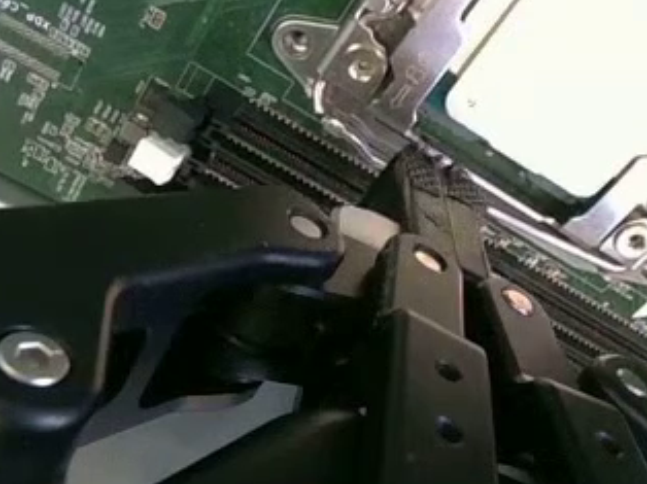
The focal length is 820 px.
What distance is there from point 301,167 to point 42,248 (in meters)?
0.093

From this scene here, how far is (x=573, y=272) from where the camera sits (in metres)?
0.184

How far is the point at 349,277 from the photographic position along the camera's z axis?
0.114 m

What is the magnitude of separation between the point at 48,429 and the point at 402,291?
5.2 cm

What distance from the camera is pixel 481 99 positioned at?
155 mm

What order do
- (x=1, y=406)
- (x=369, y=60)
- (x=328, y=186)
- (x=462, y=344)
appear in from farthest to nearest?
(x=328, y=186)
(x=369, y=60)
(x=462, y=344)
(x=1, y=406)

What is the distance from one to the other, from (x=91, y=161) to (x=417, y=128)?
7.1cm

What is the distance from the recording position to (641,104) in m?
0.152

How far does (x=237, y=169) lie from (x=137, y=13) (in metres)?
0.036

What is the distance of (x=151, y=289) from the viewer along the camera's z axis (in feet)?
0.291

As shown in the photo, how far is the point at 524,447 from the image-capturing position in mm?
97

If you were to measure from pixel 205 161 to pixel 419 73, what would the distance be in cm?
4.6

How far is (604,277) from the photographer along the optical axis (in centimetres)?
18.3

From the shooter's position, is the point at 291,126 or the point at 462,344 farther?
the point at 291,126

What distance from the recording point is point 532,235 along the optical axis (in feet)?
0.586

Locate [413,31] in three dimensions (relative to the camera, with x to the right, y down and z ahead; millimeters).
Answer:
(16, -38, 149)

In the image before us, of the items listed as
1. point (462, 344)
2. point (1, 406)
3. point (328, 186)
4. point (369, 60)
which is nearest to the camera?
point (1, 406)

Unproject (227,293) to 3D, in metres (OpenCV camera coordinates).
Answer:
(-0.012, 0.006, 0.102)

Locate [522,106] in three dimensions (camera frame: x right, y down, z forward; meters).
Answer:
(0.038, -0.026, 0.154)

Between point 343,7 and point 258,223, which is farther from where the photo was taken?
point 343,7

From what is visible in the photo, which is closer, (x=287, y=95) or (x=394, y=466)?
(x=394, y=466)

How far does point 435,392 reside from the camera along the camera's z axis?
86mm
